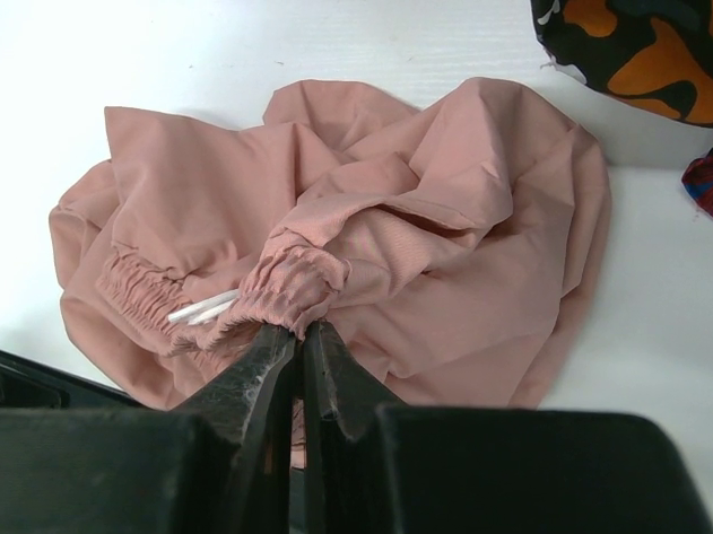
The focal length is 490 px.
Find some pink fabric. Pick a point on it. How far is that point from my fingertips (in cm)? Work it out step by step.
Where the fingertips would meet: at (300, 328), depth ≈ 14.9 cm
Pink fabric: at (333, 232), depth ≈ 15.8 cm
Ahead = object depth − fingertip depth = 15.8 − 14.9 = 0.9 cm
Right of the fingertips ≈ 1.1 cm
Down from the fingertips ≈ -3.0 cm
Distance = √(ahead² + right² + down²) = √(0.9² + 1.1² + (-3.0)²) = 3.3 cm
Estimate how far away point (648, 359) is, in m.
0.293
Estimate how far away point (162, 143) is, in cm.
34.1
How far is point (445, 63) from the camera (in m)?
0.349
